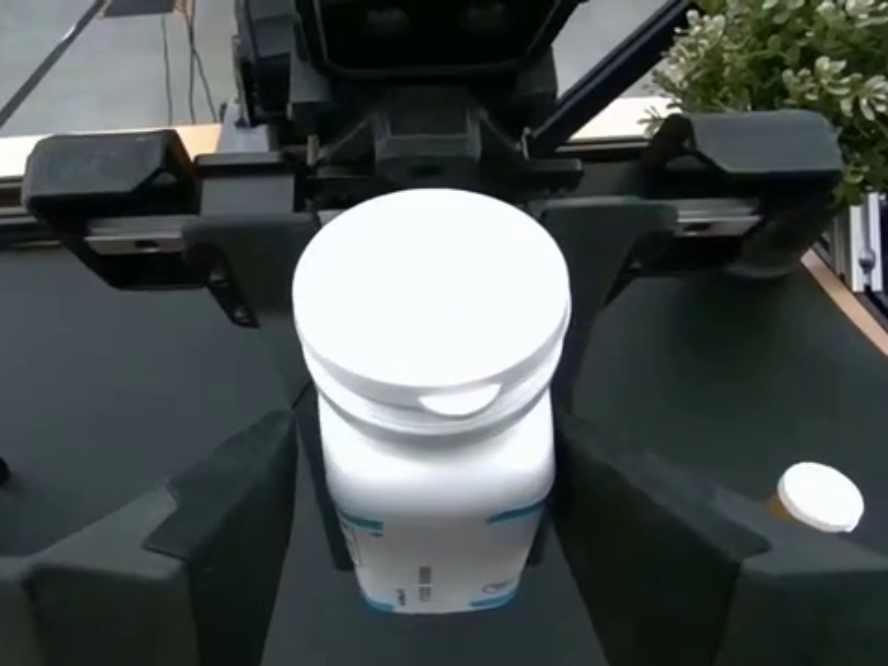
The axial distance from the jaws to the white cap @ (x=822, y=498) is 3.8 in.
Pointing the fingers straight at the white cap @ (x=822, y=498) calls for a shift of 6.6 in right and 3.2 in down.
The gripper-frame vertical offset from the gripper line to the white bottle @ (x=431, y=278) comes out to 1.4 in up.
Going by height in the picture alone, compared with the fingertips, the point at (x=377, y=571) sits lower.
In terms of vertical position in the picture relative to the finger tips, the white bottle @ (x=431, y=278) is further up.
